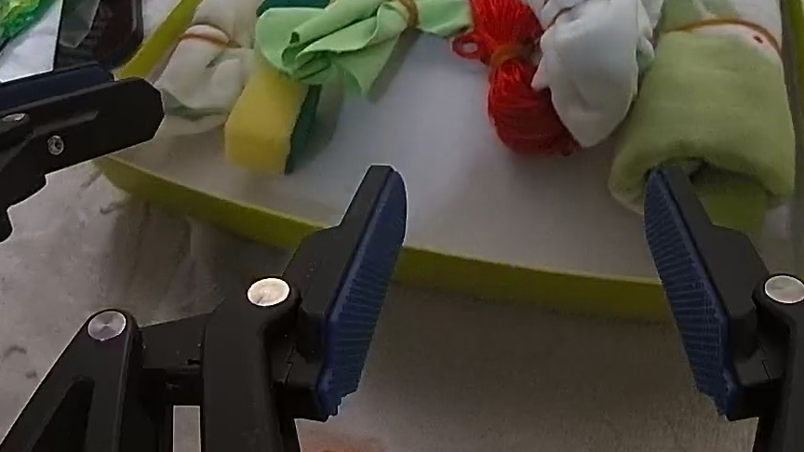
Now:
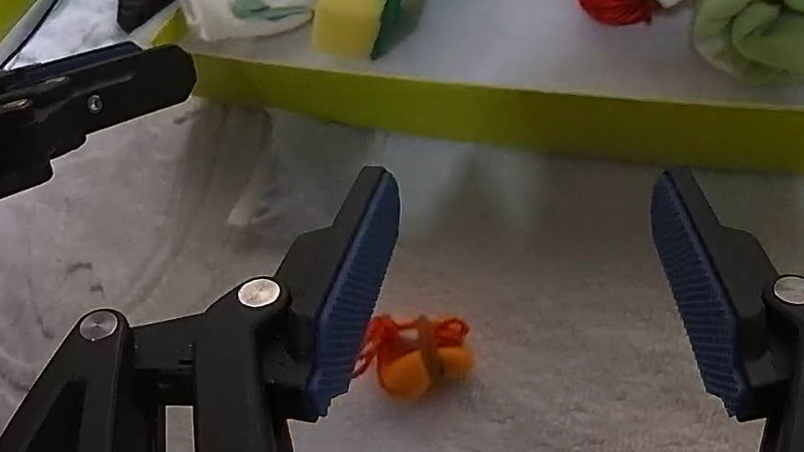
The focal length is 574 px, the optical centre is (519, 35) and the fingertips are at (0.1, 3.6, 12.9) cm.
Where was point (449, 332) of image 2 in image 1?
out of view
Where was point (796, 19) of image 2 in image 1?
[718, 176]
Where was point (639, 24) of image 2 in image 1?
[557, 156]
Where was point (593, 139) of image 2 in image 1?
[496, 292]
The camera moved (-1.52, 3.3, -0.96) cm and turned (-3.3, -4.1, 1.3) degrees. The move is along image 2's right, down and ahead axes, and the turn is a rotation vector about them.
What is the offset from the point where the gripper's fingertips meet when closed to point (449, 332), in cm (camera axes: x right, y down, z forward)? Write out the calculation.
Same point in image 1: out of view, so can't triangulate
Depth ~ 13.3 cm
Right of the camera ~ -1.8 cm
Down from the camera ~ 7.7 cm
From the fingertips = (right, down, depth) - fingertips = (-1.8, 7.7, 13.3) - (0.1, 3.6, 12.9) = (-1.9, 4.1, 0.4) cm
Would closing now pinch that exact spot? no
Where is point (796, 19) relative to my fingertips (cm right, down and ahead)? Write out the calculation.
Same point in image 1: (718, 176)
Lens distortion: large, but it mostly cancels out here
Corrected for the turn = (718, 176) rotated by (3.3, 4.1, -1.3) degrees = (765, 140)
Disparity in y = 140 - 19 = 121 px
Pixels from centre = 140 - 35 = 105 px
Depth = (focal length * move down - pixels from centre * move ahead) / disparity = (574 * 3.3 - 105 * (-0.96)) / 121 = (1894.2 - (-100.8)) / 121 = 1995 / 121 = 16.5 cm
Right of the camera ~ 8.7 cm
Down from the camera ~ -0.5 cm
From the fingertips = (right, down, depth) - fingertips = (8.7, -0.5, 16.5) - (0.1, 3.6, 12.9) = (8.6, -4.1, 3.6) cm
Would closing now pinch that exact spot? no
